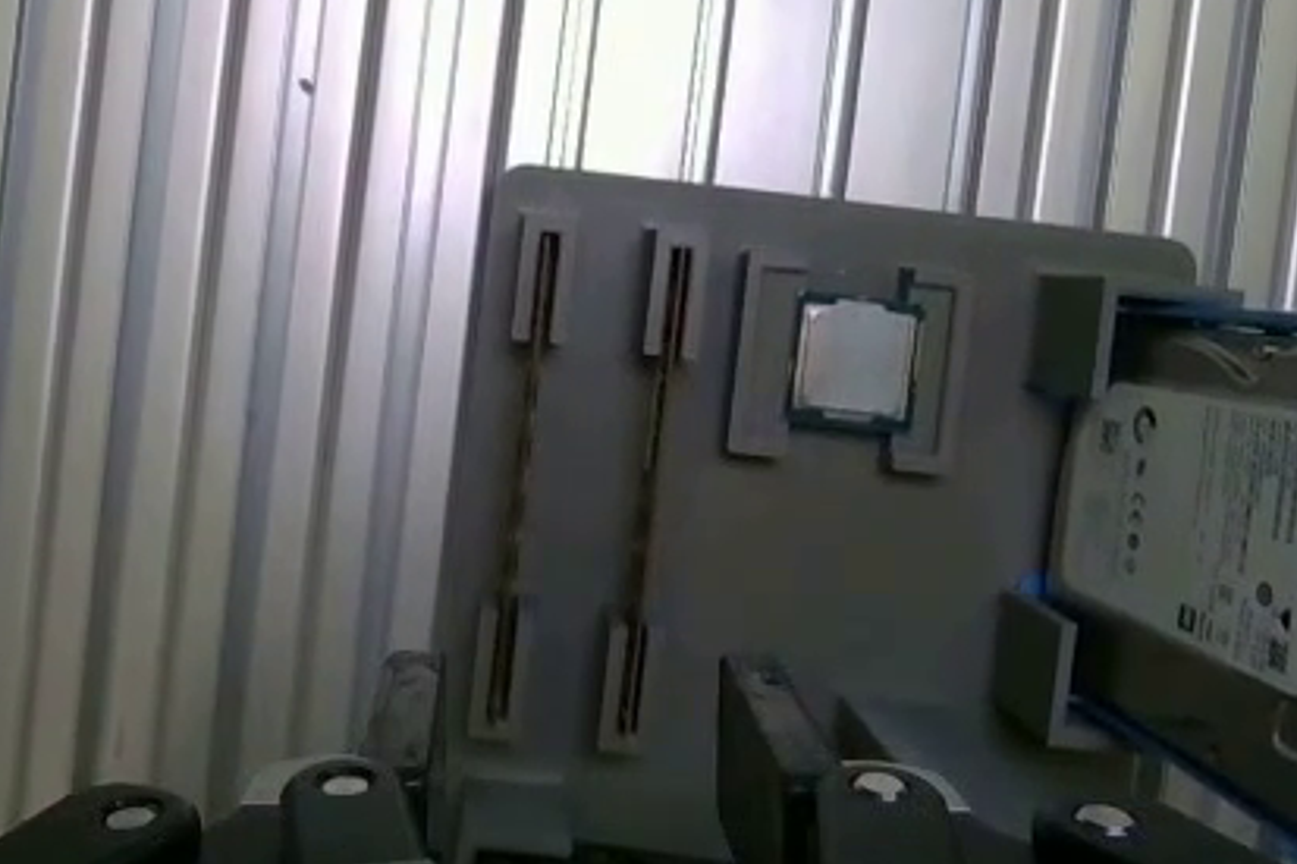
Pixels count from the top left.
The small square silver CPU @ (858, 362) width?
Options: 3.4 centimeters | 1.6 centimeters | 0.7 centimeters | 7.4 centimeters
3.4 centimeters

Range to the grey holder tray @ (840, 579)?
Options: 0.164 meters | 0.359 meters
0.359 meters

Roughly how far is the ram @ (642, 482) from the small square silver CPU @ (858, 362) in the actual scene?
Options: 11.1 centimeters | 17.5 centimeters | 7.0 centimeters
7.0 centimeters

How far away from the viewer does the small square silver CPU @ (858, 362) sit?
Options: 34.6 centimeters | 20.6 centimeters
34.6 centimeters

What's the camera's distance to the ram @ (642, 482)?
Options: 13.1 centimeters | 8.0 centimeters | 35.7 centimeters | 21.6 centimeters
35.7 centimeters

